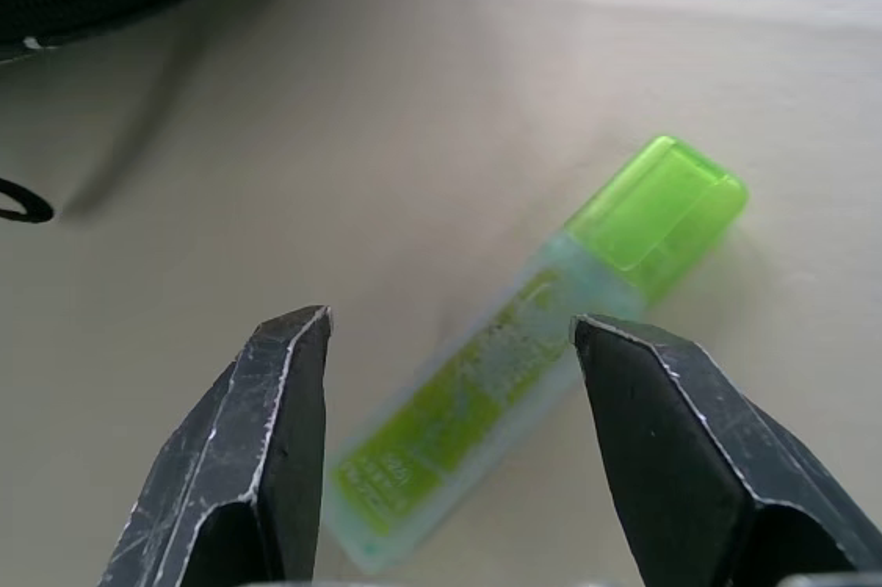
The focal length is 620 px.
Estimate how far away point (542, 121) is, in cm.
15.6
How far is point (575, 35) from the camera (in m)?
0.164
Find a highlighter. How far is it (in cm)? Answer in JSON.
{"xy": [538, 346], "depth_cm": 12.5}
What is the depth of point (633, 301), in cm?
12.5
